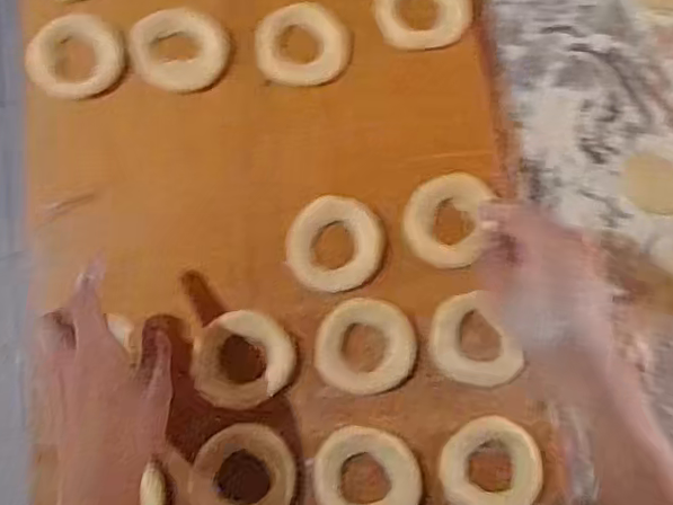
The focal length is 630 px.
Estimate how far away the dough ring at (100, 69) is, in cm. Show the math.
Opposite edges: (24, 57), (125, 57)
Actual size ≈ 9.2 cm
Size in pixels = 125 − 24 = 101 px
Distance = focal length × actual size ÷ size in pixels = 630 × 9.2 ÷ 101 = 57.4 cm
